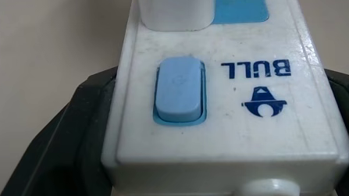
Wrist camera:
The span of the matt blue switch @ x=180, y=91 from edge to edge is 1.2 centimetres.
